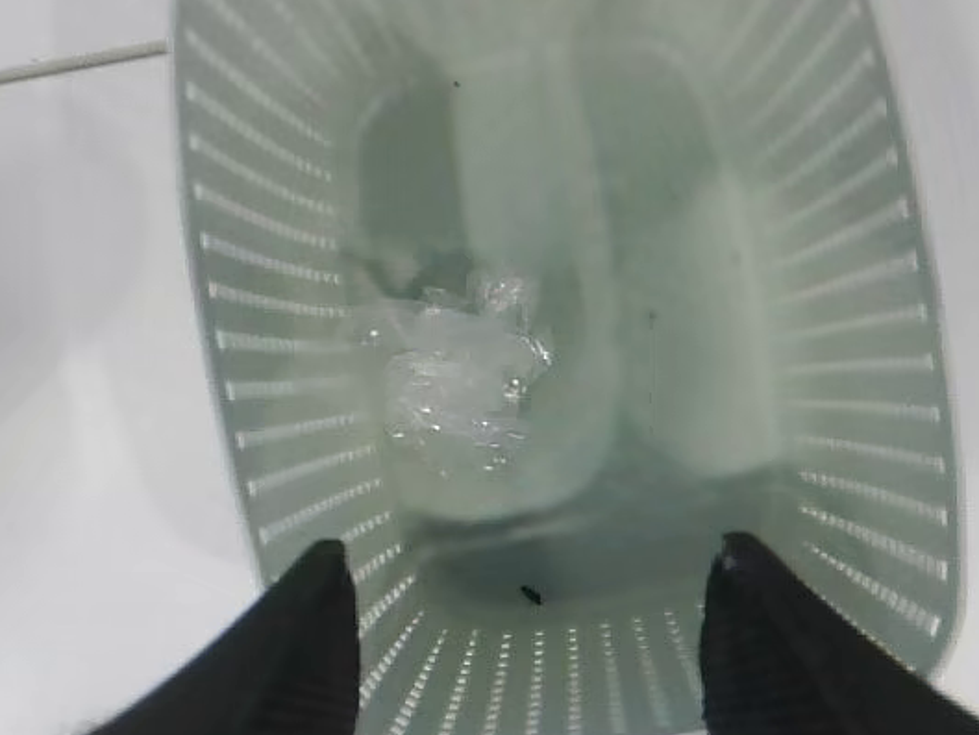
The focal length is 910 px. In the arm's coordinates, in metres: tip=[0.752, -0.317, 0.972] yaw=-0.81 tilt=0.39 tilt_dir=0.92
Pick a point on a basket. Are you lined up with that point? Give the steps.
Basket: pixel (865, 389)
Spot straight below the gripper: (551, 432)
Gap right in the image ≈ 0.081 m
Gap up in the image ≈ 0.017 m
Image right, in the arm's axes = (cos(yaw), sin(yaw)) = (cos(-0.81), sin(-0.81)) = (0.689, -0.724)
Image up, in the arm's axes = (-sin(yaw), cos(yaw)) = (0.724, 0.689)
Move = gap right × image right + gap up × image up = 0.081 × (0.689, -0.724) + 0.017 × (0.724, 0.689) = (0.068, -0.047) m
Goal = tip + move = (0.752, -0.317) + (0.068, -0.047) = (0.820, -0.364) m
Length of the move = √(0.068² + (-0.047)²) = 0.083 m
Lined up (within 0.02 m)? 0.083 ≥ 0.02, so no
